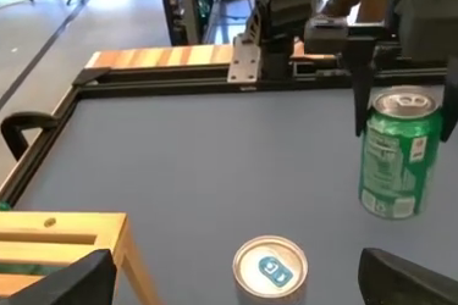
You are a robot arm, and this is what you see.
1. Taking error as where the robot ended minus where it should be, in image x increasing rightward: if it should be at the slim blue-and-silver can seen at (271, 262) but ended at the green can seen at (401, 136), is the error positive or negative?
positive
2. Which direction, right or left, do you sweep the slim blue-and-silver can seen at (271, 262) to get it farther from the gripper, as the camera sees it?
right
